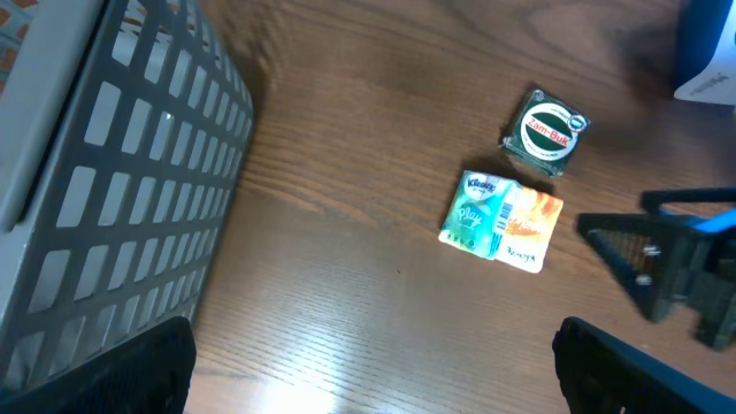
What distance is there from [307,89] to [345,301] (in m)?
0.223

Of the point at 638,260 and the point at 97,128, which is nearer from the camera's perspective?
the point at 97,128

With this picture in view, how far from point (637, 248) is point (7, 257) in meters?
0.316

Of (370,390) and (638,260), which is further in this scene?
(370,390)

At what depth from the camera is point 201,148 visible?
0.880 ft

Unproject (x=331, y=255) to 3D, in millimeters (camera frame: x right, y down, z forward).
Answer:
(-40, 49, 381)

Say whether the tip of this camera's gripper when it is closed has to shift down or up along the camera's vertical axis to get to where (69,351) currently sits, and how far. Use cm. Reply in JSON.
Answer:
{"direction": "down", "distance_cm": 3.5}

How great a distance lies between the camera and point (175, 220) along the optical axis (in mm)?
258

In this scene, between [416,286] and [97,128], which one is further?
[416,286]

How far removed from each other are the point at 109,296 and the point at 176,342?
0.144 meters

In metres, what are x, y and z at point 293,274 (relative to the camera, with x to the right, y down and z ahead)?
(-0.079, 0.068, 0.381)

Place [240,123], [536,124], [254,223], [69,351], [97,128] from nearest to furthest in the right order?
1. [97,128]
2. [69,351]
3. [240,123]
4. [536,124]
5. [254,223]

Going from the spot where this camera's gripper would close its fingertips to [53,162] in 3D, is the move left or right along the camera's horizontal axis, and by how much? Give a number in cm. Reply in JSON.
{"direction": "left", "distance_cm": 11.6}

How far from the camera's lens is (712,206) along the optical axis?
35.6 centimetres

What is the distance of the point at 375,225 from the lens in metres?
0.382

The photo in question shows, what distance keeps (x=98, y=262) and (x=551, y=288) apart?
375 mm

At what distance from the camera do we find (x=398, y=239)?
381 millimetres

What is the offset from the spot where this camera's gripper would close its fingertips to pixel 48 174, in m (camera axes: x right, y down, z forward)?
(-0.117, -0.046, 0.040)

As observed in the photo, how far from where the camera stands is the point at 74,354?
18.1cm

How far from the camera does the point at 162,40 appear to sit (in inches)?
7.39

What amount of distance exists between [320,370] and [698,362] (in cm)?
37.9

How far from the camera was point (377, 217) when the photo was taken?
382 mm

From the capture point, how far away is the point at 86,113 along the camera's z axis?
0.146m

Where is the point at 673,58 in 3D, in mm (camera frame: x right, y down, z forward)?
(313, -155, 383)

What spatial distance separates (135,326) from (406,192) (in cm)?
25.4

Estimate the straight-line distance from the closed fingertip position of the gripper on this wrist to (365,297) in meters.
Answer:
0.290

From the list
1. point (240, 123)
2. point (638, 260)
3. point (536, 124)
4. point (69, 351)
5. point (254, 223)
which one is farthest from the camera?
point (254, 223)
